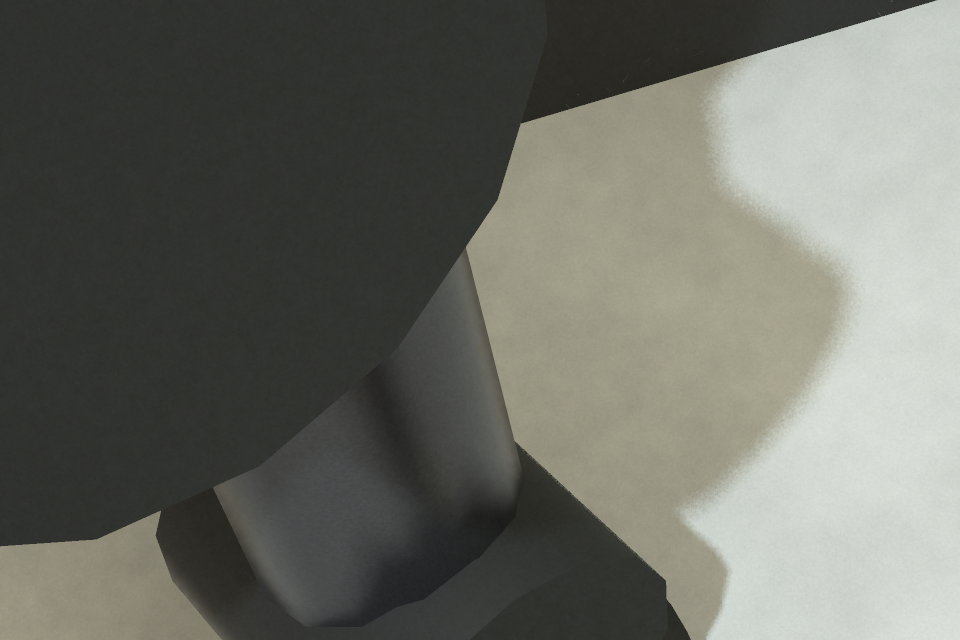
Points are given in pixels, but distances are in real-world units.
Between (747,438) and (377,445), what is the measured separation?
25.2 centimetres

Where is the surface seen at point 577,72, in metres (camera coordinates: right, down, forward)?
(0.035, -0.089, 0.674)

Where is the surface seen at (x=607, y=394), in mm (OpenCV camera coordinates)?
(42, 24, 617)

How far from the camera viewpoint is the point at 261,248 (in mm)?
180

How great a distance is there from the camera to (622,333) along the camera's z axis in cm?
62.8

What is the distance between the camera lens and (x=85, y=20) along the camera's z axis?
0.152 m

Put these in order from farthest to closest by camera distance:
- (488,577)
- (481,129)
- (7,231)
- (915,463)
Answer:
1. (915,463)
2. (488,577)
3. (481,129)
4. (7,231)

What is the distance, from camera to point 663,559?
57.8cm

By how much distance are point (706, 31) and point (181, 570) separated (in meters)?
0.304

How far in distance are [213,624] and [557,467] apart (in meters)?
0.172

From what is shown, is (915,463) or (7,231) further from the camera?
(915,463)

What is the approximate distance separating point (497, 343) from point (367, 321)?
445 millimetres

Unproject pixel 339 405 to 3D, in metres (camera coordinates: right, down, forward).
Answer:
(-0.026, 0.016, 0.353)

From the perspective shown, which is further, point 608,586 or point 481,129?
point 608,586

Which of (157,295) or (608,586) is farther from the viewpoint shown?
(608,586)

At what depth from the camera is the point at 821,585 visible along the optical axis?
55.9 centimetres

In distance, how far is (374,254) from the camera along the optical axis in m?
0.191

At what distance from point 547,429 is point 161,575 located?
0.138m

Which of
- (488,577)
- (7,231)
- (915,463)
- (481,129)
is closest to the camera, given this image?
(7,231)

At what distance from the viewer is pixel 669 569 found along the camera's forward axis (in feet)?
1.890

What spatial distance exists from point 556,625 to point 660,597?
36mm

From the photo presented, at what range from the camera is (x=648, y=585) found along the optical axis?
43.7cm

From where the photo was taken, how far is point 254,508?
1.259 feet
